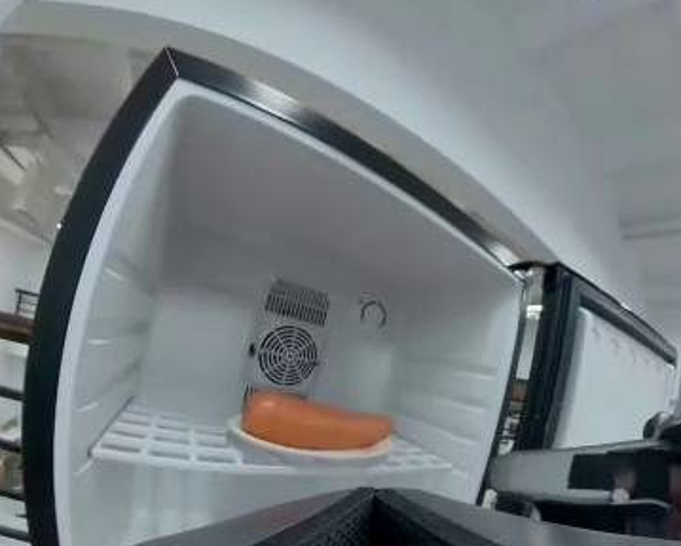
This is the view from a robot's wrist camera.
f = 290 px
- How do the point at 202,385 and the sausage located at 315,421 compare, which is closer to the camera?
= sausage located at 315,421
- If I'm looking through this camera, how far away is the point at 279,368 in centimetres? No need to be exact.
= 36
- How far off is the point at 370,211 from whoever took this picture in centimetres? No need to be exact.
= 26
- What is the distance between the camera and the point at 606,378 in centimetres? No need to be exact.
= 27
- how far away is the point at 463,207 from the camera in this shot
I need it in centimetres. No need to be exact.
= 26
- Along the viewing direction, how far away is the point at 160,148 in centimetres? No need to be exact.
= 17
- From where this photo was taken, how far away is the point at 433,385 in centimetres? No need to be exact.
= 35
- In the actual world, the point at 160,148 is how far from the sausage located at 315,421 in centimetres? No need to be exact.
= 24
